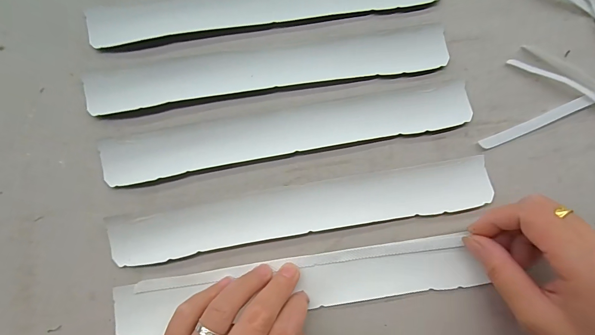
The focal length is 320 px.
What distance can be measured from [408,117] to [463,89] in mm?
49

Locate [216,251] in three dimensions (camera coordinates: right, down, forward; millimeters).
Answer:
(-55, 57, 217)

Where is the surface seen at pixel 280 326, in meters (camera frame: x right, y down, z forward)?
(-0.010, 0.088, 0.178)

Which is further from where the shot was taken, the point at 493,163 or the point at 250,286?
the point at 493,163

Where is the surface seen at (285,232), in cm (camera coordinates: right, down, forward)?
(-0.8, 4.5, 21.9)

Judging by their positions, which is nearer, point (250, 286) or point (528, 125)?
point (250, 286)

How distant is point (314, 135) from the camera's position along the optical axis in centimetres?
22.4

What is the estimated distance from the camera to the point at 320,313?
0.215 meters

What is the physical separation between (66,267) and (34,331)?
42 millimetres

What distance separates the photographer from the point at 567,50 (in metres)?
0.244

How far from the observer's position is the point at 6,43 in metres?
0.226

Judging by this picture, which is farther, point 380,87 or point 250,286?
point 380,87

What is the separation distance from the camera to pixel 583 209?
23.2 cm

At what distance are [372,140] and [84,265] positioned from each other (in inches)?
8.36

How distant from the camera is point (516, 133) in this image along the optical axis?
0.233 meters

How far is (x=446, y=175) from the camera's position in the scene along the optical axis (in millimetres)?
229

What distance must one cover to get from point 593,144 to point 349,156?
0.595 ft

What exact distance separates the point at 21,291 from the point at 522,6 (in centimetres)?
41.0

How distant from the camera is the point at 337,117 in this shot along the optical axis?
0.745ft

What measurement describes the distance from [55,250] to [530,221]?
0.292 metres

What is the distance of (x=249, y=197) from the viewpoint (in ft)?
0.725
